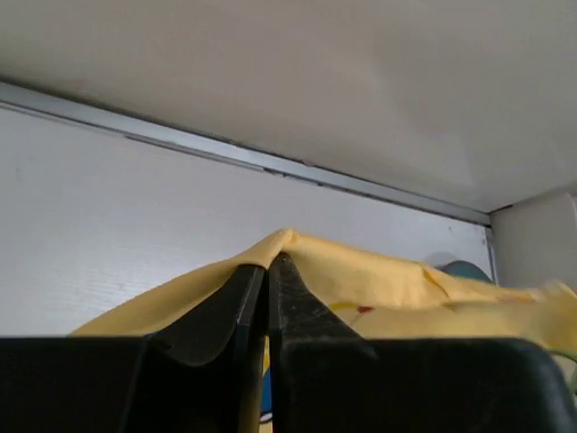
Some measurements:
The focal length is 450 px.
What depth would a depth sensor at the camera report for the cloth at <396, 286>? Measure in mm. Answer: around 172 mm
Which is the far one, the point at <270, 190> or the point at <393, 239>? Answer: the point at <393, 239>
What's the distance to the point at <244, 52> from the camera position? Measure in mm. Answer: around 440 mm
farther from camera: the point at <155, 70> than the point at <215, 1>? Return a boolean. Answer: true
What is the true 3D distance from the point at <244, 52> to the cloth at <396, 286>? Measure in mm. Answer: around 339 mm
